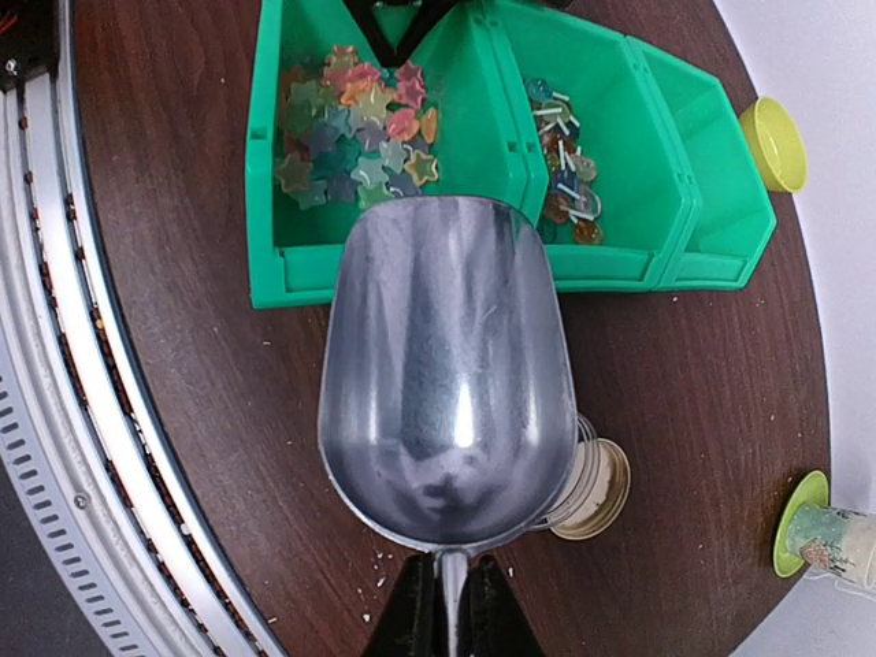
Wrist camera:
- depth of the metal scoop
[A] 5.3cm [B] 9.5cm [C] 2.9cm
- [B]
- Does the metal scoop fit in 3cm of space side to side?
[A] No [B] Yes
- [A]
